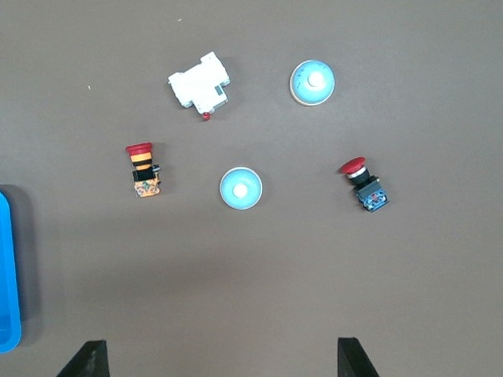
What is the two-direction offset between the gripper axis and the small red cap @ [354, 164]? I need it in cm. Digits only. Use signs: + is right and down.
(+16.8, -7.0)
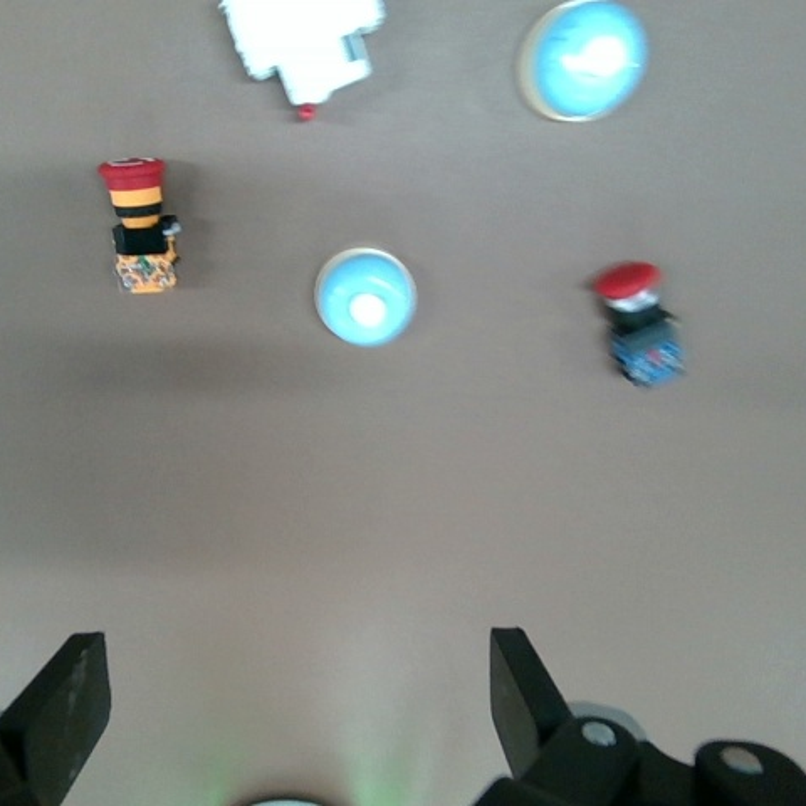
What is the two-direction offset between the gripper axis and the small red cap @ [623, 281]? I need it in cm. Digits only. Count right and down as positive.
(+19.4, -10.9)
